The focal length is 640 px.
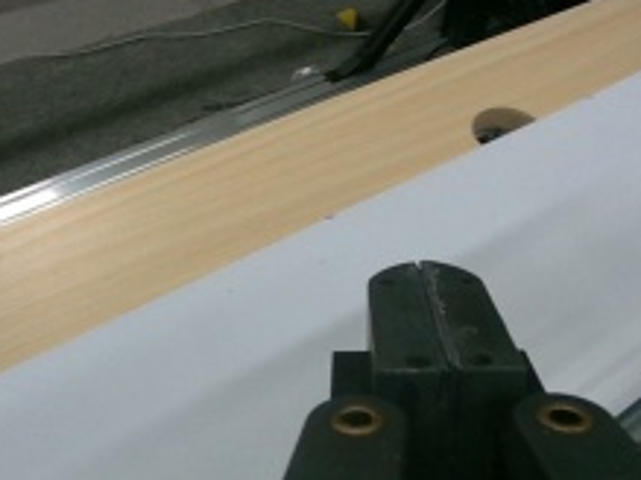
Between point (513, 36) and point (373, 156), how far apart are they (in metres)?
0.176

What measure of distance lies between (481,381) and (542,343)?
0.753 feet

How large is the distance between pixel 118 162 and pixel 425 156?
37.55 inches

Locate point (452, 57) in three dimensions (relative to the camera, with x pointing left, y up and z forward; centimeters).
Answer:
(-9.6, 13.2, 45.9)

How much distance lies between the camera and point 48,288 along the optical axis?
32.5cm

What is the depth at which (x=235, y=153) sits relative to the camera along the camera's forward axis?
0.390 meters

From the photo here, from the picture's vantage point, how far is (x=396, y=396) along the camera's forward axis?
0.078 m

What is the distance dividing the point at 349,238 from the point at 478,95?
0.172m

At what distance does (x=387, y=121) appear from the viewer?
0.411 meters

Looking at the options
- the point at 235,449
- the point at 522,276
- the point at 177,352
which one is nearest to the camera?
the point at 235,449

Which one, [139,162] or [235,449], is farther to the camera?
[139,162]

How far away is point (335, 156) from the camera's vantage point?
1.280 feet

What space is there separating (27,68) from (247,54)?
0.468 m

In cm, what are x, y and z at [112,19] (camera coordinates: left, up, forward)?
(48.1, 51.5, 155.2)

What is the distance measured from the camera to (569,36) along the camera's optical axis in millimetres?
478

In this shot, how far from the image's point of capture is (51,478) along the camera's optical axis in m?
0.245

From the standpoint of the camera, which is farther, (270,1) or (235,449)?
(270,1)

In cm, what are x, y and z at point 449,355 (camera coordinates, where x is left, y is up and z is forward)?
(-1.7, -1.5, 8.0)

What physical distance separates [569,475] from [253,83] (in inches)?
56.67

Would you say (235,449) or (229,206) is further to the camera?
(229,206)

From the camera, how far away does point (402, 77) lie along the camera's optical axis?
0.442 metres

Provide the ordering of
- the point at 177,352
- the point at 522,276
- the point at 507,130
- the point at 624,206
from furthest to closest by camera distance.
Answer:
1. the point at 507,130
2. the point at 624,206
3. the point at 522,276
4. the point at 177,352

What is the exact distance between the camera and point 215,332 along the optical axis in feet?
0.942
